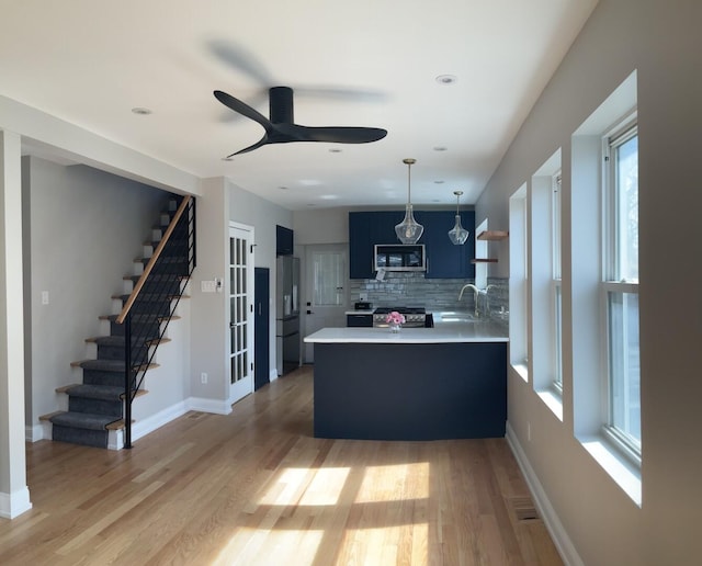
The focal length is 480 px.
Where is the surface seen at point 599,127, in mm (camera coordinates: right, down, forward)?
(1100, -687, 2129)

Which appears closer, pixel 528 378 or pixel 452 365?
pixel 528 378

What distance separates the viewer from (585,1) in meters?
1.91

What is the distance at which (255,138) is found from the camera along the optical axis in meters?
3.75

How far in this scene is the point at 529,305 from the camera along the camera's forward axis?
3.30 meters

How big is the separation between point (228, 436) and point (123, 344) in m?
1.42

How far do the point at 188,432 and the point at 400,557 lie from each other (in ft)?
8.85

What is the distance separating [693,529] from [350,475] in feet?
8.23

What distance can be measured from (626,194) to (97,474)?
381 centimetres

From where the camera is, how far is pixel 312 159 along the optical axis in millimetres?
4445

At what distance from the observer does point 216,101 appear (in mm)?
2953

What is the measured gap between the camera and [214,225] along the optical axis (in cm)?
516

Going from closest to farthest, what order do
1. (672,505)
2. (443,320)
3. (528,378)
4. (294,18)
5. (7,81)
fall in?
(672,505)
(294,18)
(7,81)
(528,378)
(443,320)

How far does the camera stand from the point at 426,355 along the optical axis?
4.19m

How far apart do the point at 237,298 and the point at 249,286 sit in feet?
1.12

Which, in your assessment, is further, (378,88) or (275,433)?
(275,433)

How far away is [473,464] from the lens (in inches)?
143

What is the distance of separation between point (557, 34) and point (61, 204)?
451cm

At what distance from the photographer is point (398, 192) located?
6246 mm

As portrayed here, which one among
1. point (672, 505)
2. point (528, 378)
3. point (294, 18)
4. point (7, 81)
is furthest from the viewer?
point (528, 378)

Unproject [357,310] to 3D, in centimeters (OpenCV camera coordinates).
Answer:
(9, 42, 720)

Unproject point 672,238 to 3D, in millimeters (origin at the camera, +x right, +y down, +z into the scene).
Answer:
(906, -125, 1354)

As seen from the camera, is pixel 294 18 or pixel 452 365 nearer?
pixel 294 18
